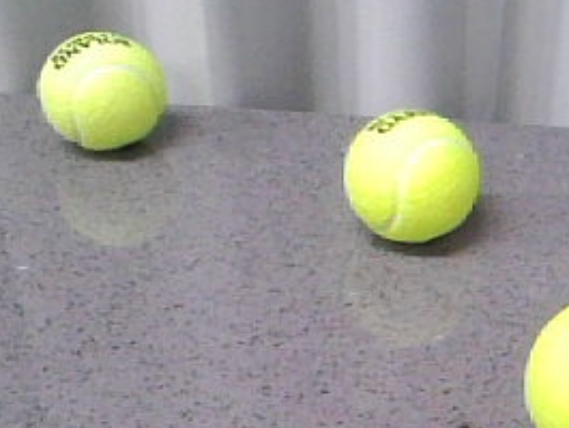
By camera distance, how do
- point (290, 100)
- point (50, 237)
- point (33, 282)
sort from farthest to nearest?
point (290, 100)
point (50, 237)
point (33, 282)

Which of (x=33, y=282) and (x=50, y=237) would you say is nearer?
(x=33, y=282)

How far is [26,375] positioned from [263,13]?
309 millimetres

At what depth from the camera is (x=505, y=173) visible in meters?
0.603

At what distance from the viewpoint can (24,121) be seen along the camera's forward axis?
67.8 cm

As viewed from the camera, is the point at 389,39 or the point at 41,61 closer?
the point at 389,39

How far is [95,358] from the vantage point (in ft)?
1.526

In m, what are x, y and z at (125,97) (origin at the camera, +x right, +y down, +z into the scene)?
(-0.086, -0.064, 0.606)

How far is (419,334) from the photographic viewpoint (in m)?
0.468

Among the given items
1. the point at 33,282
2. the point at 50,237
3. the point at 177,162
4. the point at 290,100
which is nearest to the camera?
the point at 33,282

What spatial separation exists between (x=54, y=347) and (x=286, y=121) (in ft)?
0.809

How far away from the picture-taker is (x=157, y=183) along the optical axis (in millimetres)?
602

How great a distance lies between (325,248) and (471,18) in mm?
213

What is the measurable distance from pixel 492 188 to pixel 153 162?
0.195m

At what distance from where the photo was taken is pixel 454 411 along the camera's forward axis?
0.420 m

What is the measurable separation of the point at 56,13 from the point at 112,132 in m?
0.144

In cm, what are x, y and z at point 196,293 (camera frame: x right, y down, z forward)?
(-4.1, 3.7, 50.4)

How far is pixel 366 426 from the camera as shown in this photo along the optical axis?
41.6 cm

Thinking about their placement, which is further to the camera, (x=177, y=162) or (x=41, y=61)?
(x=41, y=61)

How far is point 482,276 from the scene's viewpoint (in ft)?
1.661

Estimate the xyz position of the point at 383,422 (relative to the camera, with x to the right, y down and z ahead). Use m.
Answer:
(0.039, 0.083, 0.418)

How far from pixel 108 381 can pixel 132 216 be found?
0.455ft

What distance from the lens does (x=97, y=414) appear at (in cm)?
43.4
